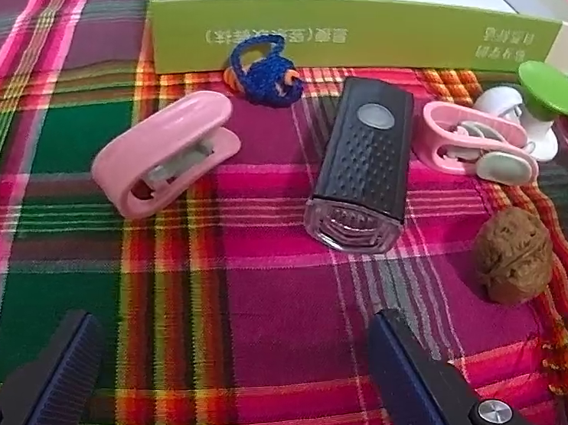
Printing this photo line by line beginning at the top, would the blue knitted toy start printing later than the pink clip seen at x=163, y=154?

no

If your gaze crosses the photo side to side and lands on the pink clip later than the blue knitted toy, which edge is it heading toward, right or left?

left

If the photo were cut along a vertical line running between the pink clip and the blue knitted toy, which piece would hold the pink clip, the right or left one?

left

